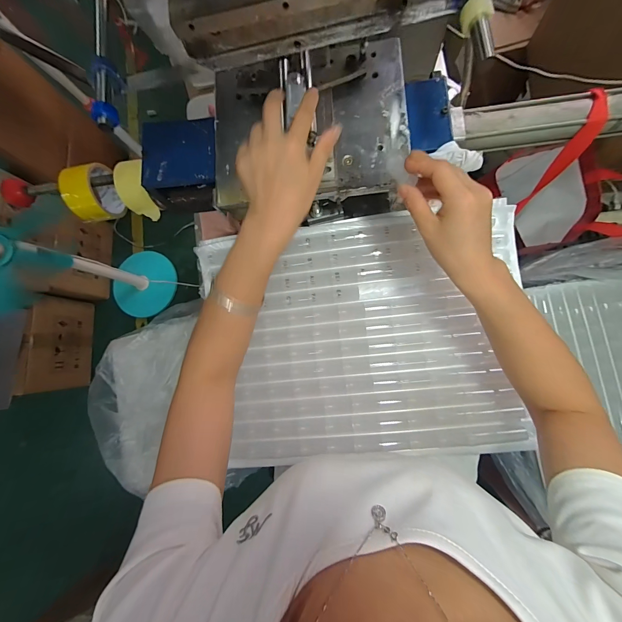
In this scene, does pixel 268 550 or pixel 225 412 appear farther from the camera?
pixel 225 412

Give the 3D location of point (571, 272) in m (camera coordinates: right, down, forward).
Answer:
(0.524, -0.077, 0.586)

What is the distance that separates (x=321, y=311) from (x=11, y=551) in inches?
88.65

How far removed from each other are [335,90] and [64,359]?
4.227ft

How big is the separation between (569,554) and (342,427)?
0.254 meters

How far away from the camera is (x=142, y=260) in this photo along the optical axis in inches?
47.68

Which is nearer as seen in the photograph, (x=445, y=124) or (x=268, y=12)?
(x=268, y=12)

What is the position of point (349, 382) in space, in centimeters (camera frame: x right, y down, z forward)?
(5.5, 10.2, 41.4)

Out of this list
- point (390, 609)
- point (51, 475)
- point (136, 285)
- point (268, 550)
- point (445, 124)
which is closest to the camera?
point (390, 609)

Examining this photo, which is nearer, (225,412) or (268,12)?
(268,12)

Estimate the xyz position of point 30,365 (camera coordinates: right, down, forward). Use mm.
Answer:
(-957, 185, 993)

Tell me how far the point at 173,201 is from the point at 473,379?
51.9 centimetres

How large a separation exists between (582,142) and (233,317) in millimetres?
517

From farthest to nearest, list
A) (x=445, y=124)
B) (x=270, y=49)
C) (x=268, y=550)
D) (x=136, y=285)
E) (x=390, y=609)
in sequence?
1. (x=136, y=285)
2. (x=445, y=124)
3. (x=270, y=49)
4. (x=268, y=550)
5. (x=390, y=609)

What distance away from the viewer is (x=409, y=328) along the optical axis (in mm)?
416

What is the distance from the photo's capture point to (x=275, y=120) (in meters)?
0.277

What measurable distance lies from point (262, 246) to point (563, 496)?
0.323 meters

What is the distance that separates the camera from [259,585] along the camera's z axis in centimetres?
17.5

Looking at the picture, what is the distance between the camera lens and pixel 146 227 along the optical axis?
1249 millimetres

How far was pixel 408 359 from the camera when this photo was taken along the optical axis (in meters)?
0.410

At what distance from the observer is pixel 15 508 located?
1.514 meters

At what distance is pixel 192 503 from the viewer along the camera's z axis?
0.233m

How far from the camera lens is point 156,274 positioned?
1.227 metres
